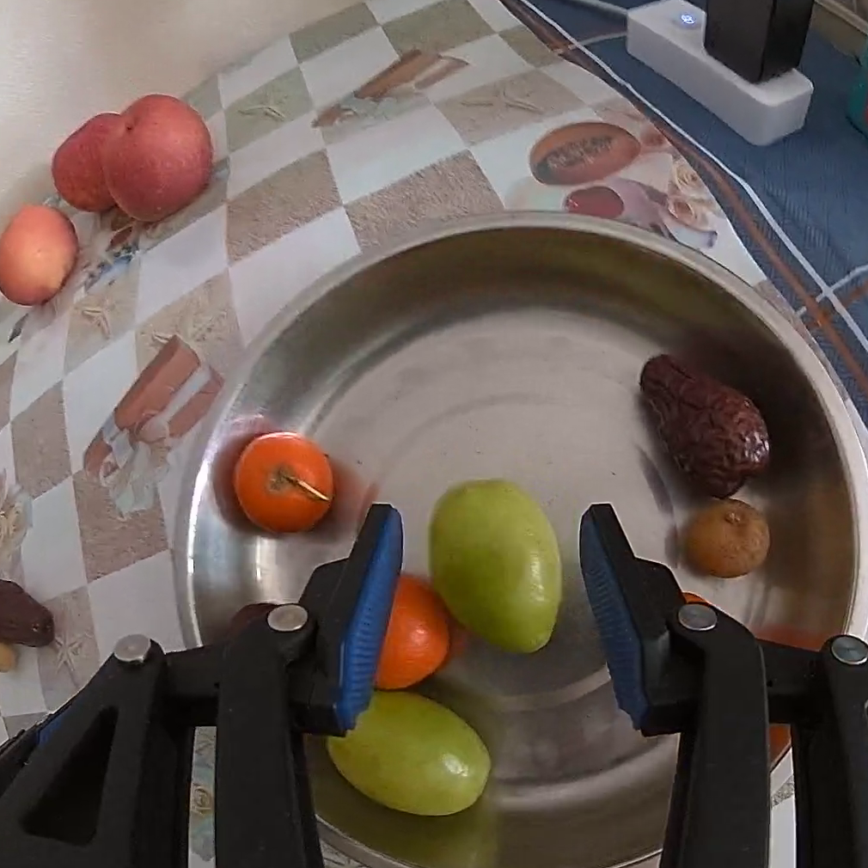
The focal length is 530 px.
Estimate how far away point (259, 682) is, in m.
0.060
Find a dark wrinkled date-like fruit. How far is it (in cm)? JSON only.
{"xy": [711, 427], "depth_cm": 15.0}
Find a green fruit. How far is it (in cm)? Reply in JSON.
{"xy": [496, 554], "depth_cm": 13.2}
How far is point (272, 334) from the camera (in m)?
0.188
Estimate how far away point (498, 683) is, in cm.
15.8
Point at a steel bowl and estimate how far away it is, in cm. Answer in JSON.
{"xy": [477, 349], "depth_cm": 20.5}
